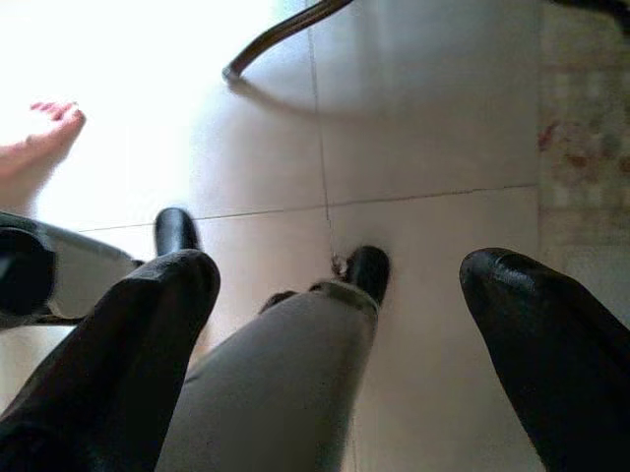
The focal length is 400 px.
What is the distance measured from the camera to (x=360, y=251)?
0.615 m

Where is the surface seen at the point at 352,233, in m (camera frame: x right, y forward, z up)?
(0.064, 0.623, -0.005)

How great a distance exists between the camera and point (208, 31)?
622 mm

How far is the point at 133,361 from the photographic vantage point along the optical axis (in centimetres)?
6.3

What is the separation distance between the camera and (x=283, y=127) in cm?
62.1

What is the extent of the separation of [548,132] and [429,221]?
0.232m

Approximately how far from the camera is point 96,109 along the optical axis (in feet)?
2.093

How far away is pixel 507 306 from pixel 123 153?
66.9 cm

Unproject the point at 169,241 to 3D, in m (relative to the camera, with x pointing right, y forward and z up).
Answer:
(-0.218, 0.611, -0.017)

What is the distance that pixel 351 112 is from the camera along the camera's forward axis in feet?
2.015

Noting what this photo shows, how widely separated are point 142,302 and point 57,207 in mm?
690

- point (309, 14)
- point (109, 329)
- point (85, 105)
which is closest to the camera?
point (109, 329)

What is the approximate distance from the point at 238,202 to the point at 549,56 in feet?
1.752

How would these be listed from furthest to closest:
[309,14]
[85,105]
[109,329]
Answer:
[85,105] → [309,14] → [109,329]

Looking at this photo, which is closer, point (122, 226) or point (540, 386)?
point (540, 386)

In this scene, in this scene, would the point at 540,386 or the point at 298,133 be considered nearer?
the point at 540,386

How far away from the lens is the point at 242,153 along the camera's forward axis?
628 mm

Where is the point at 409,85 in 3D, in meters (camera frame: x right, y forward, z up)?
(0.150, 0.609, 0.223)

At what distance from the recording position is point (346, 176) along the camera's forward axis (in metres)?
0.620

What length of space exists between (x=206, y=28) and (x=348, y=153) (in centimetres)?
29.8

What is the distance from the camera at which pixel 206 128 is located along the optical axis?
2.064 feet

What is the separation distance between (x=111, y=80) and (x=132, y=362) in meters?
0.693
